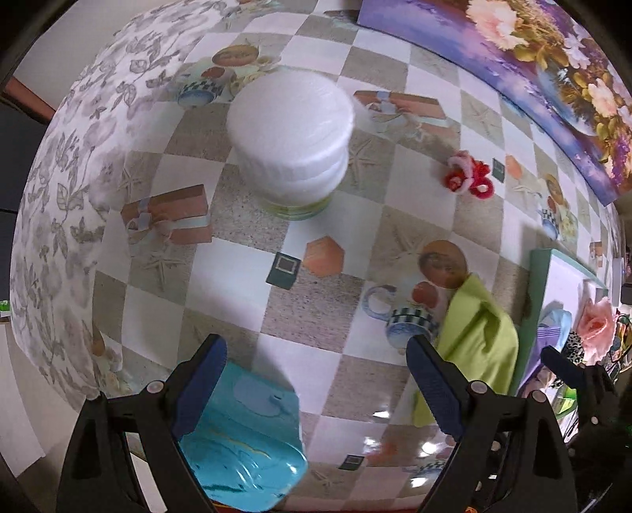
> The point at (418, 343) is how far from the camera?
around 4.0 in
> The point at (335, 309) is how far from the camera?
around 7.2 in
> Distance of the point at (232, 472) from the lens?
around 3.6 in
> Camera distance of the point at (434, 255)?
around 7.4 in
> The point at (304, 414) — depth?
around 7.3 in
> i need the depth for the point at (439, 270)
around 7.4 in
> How far would I have to move to get from the point at (434, 255) to the point at (418, 343) in a straight line?
around 4.4 in
